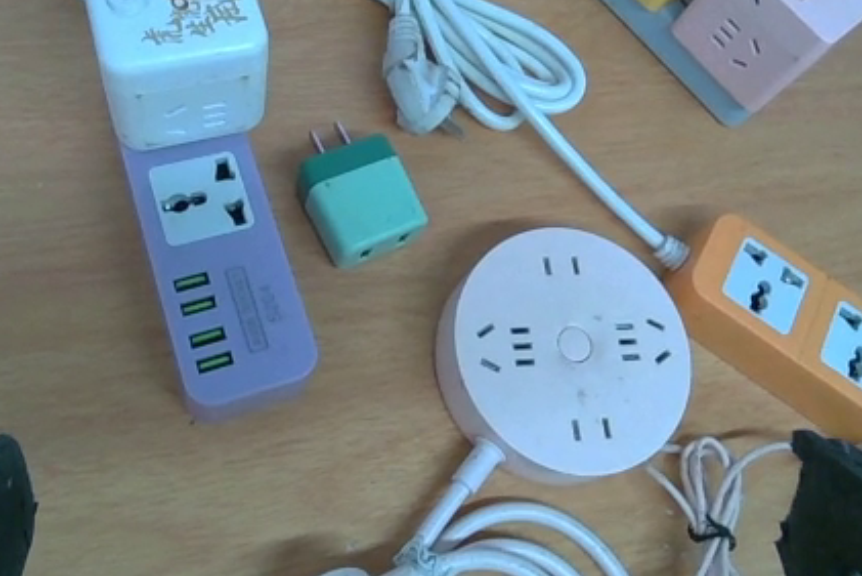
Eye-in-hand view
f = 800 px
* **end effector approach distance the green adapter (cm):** 22.2
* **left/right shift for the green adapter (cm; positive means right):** -2.0
